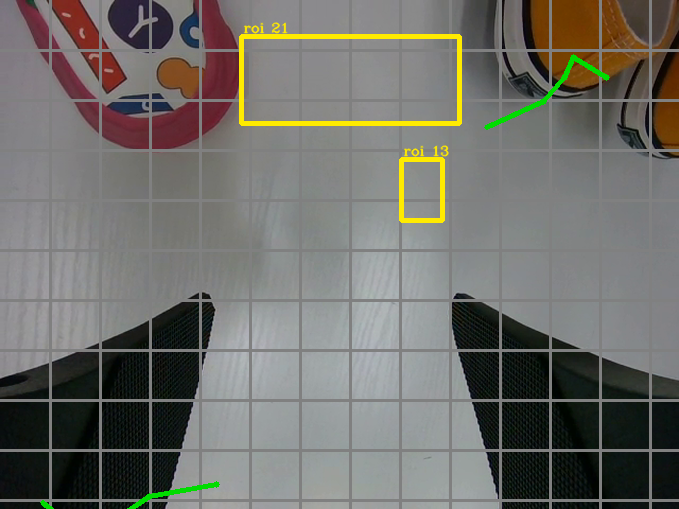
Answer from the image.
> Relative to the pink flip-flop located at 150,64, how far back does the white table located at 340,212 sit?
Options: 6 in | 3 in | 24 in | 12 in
3 in
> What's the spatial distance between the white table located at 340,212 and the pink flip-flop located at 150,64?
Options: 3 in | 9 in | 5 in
5 in
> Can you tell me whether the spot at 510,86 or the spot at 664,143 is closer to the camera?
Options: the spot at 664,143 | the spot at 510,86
the spot at 664,143
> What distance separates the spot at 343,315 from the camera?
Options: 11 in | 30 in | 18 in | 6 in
11 in
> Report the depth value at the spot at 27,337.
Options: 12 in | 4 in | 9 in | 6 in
9 in
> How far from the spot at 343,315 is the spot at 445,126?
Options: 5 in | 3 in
5 in
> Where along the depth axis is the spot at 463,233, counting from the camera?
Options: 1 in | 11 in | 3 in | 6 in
11 in
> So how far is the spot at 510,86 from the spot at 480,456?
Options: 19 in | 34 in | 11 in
11 in
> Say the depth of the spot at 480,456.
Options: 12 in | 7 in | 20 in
12 in
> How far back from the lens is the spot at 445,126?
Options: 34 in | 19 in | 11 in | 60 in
11 in
